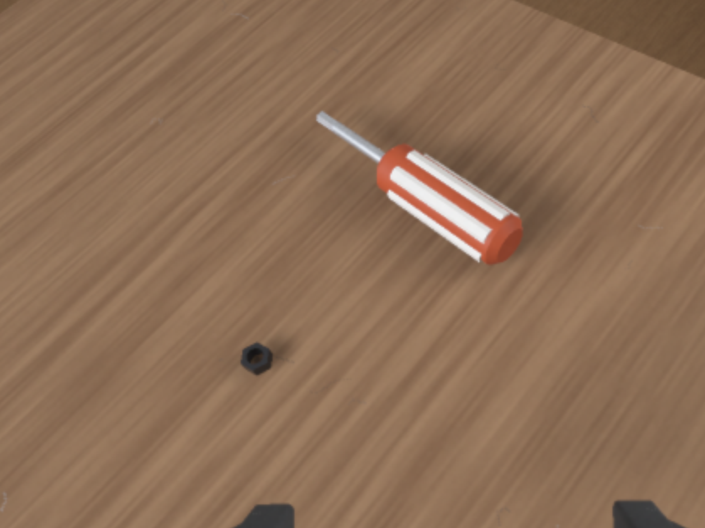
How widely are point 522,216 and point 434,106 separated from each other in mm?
70

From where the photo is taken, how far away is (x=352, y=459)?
0.229 metres

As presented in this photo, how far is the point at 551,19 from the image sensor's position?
12.68 inches

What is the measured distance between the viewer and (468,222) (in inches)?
9.68

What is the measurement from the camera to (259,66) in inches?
13.45

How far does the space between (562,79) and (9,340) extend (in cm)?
24.7

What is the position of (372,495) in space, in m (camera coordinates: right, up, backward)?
(0.007, -0.074, -0.221)

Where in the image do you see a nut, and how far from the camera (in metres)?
[253,353], 0.256 metres

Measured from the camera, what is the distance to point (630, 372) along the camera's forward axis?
224 millimetres

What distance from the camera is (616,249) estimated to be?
25.1 centimetres

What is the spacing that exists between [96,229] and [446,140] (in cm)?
14.9

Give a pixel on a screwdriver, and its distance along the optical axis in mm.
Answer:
[439,199], 253 mm

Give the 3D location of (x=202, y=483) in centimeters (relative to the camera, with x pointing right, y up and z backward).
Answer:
(-4.9, -7.3, -23.6)

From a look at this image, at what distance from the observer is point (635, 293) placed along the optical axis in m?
0.240

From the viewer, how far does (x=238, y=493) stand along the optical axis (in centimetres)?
23.1
